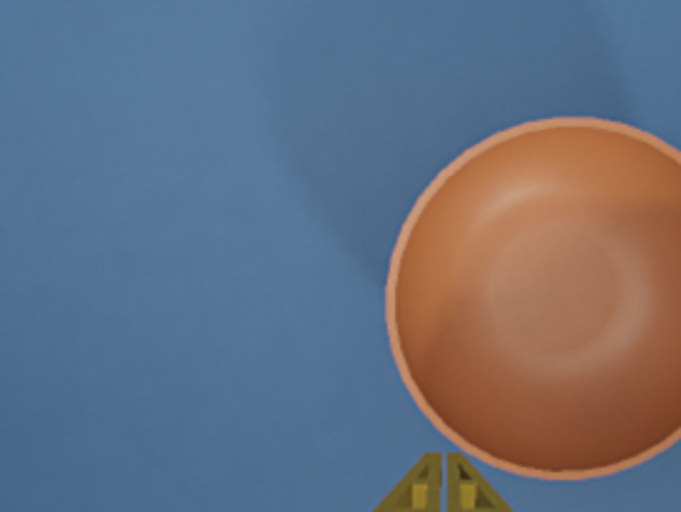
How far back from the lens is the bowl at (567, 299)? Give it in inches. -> 12.4
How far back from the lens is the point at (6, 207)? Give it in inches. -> 13.3
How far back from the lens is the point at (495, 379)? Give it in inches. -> 12.5
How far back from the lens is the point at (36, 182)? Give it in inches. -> 13.2
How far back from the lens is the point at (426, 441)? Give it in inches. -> 13.0
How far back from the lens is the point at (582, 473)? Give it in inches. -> 11.3
